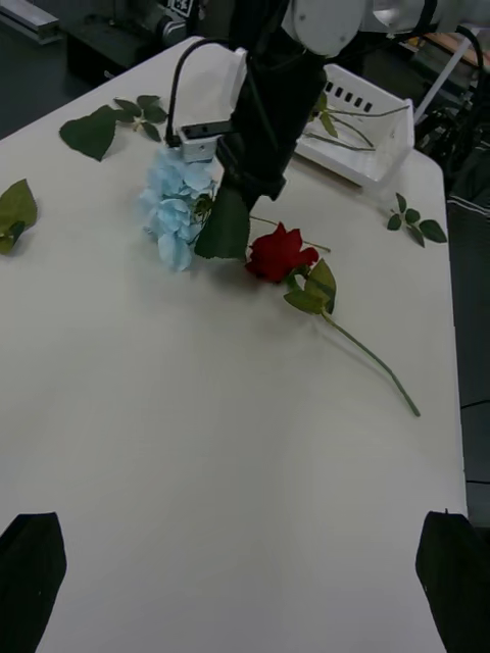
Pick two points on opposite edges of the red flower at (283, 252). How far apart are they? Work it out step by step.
Physical span: about 7.7 cm
Endpoints: (252, 274), (301, 240)
Span in the image = sqrt((301 - 252)^2 + (274 - 240)^2) = 60 px
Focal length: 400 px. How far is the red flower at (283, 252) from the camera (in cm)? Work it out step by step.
Depth = focal length * physical span / span in the image = 400 * 7.7 / 60 = 51.3 cm
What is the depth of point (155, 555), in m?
0.321
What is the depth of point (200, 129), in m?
0.450
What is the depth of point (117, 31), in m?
2.145
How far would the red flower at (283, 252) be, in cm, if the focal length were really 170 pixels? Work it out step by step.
Depth = focal length * physical span / span in the image = 170 * 7.7 / 60 = 21.8 cm
